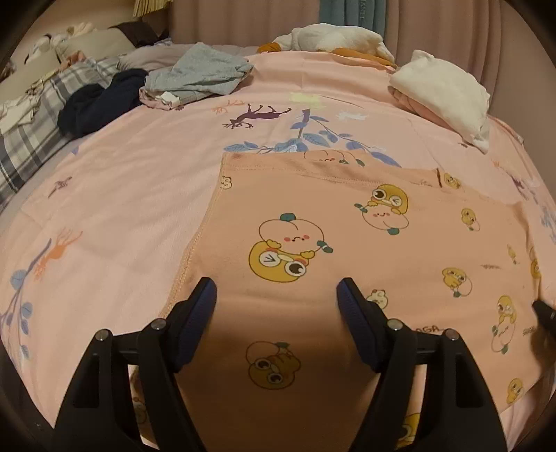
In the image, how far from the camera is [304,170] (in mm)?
184

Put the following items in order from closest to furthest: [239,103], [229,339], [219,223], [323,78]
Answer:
1. [229,339]
2. [219,223]
3. [239,103]
4. [323,78]

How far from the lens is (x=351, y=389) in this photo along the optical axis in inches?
2.92

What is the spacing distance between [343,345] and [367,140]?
0.258m

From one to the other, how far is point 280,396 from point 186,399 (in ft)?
0.148

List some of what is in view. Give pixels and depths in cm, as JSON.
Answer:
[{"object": "peach garment", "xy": [348, 243], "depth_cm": 12.9}, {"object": "grey garment", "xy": [202, 73], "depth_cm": 40.0}, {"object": "pink bedsheet", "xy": [122, 195], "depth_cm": 17.3}]

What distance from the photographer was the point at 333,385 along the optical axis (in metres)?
0.076

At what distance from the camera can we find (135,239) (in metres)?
0.135

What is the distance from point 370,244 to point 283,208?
0.065 meters

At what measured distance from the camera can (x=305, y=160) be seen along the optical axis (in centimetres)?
19.3

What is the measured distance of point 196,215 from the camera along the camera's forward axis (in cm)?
15.2

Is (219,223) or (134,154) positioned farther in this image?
(134,154)

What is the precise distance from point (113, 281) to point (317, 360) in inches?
5.30

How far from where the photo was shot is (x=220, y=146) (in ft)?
0.753

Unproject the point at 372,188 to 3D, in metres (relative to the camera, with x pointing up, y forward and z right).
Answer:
(0.034, 0.170, 0.081)

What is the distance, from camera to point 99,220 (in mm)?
149

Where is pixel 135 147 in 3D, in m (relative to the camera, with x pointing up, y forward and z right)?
(0.117, 0.246, -0.209)

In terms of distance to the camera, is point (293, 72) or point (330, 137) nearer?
point (330, 137)
